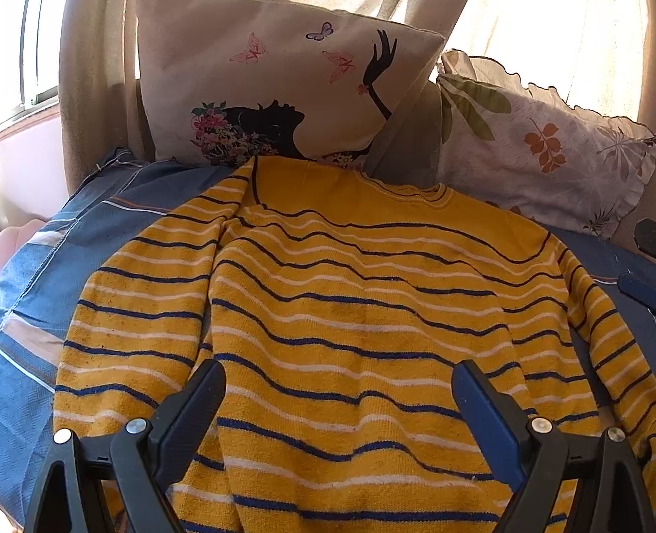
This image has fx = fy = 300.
How far apart, point to point, are the pillows at 273,83 and the sweater at 356,321?
(a) 268 mm
(b) 416 mm
(c) 173 mm
(a)
The sweater at 356,321 is how far from the camera?
(a) 218 mm
(b) 365 mm
(a)
Guess how far point 365,64 is from the lens.
(a) 1116 mm
(b) 433 mm
(c) 270 mm
(d) 695 mm
(c)
